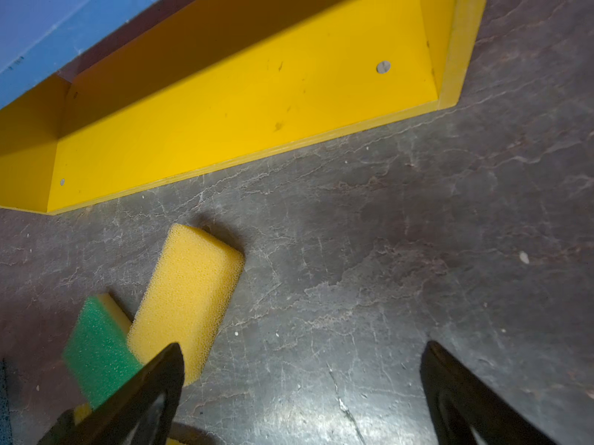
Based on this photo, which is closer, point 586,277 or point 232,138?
point 586,277

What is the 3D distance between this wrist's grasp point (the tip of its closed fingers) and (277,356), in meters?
0.108

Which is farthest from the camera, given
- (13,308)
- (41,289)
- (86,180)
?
(13,308)

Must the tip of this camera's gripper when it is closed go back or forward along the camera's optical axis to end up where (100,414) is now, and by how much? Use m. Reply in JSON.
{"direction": "back", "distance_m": 0.031}

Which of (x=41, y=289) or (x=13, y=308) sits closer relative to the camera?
(x=41, y=289)

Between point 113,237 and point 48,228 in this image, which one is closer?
point 113,237

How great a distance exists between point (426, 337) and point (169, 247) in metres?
0.209

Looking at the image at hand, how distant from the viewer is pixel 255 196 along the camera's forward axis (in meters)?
0.224

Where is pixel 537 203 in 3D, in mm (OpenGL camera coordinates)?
(138, 10, -142)

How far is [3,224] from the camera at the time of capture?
430mm

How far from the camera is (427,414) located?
0.149m

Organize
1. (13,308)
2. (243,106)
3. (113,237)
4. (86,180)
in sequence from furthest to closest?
(13,308) → (86,180) → (113,237) → (243,106)

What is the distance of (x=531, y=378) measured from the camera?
0.435 feet

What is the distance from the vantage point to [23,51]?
0.369ft

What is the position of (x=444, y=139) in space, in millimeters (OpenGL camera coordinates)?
(99, 52, -167)

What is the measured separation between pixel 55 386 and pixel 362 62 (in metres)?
0.458

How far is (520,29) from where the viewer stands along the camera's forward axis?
0.517 feet

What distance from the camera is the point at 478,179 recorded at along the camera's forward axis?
0.156 metres

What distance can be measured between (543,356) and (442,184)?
10.1 cm

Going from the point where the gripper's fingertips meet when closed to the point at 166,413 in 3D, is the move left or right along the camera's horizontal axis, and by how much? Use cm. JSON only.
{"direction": "left", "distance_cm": 4.6}

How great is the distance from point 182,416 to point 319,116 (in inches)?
10.34

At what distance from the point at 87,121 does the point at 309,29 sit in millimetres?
326

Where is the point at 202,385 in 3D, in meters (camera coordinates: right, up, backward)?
(-0.081, -0.129, -0.216)

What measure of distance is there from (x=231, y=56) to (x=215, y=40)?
0.033 metres

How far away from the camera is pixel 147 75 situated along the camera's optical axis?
29.9cm

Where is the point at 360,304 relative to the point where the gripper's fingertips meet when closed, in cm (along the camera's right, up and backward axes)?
(4.3, -0.4, -7.8)

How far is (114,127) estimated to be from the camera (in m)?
0.312
